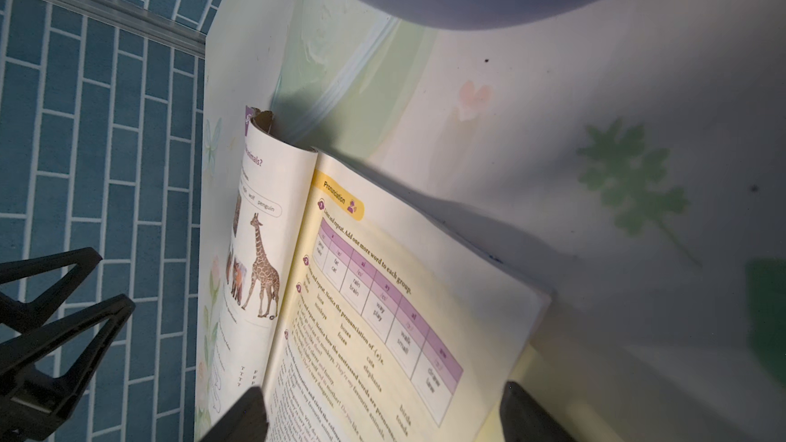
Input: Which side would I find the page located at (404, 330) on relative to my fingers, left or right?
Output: right
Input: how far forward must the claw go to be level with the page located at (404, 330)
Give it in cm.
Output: 4.8
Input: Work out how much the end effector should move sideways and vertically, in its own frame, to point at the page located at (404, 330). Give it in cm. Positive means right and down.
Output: (1.4, 2.3)
